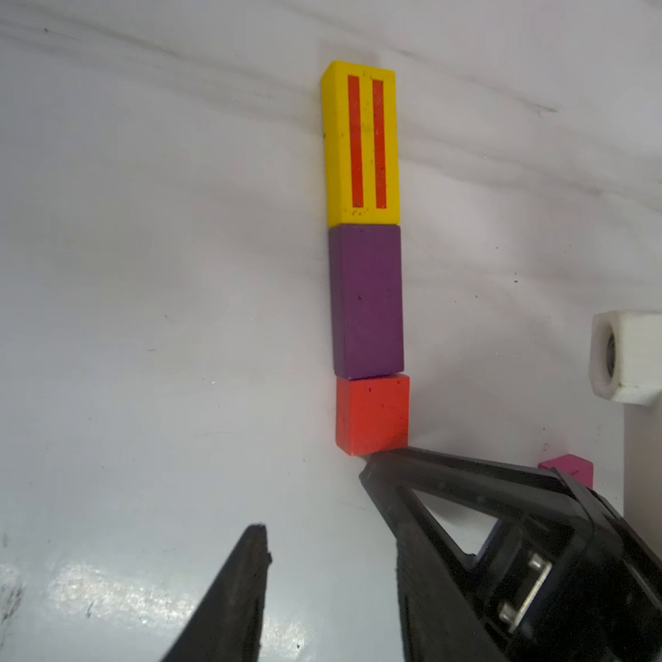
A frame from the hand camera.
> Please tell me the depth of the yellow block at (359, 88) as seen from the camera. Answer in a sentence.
Looking through the camera, the yellow block at (359, 88) is about 15.2 centimetres away.
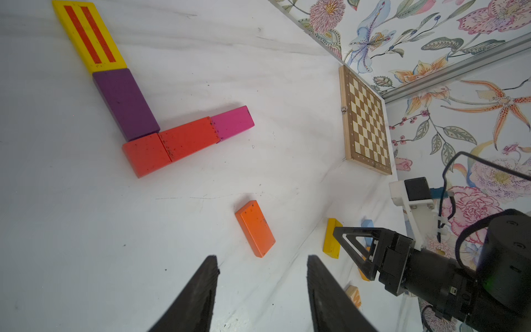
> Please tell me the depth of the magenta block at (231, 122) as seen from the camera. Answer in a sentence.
Looking through the camera, the magenta block at (231, 122) is about 23.4 centimetres away.
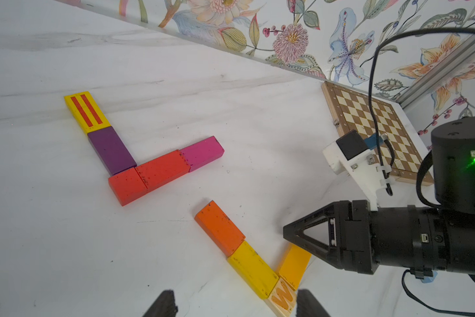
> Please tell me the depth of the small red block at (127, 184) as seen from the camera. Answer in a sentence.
Looking through the camera, the small red block at (127, 184) is about 24.3 centimetres away.
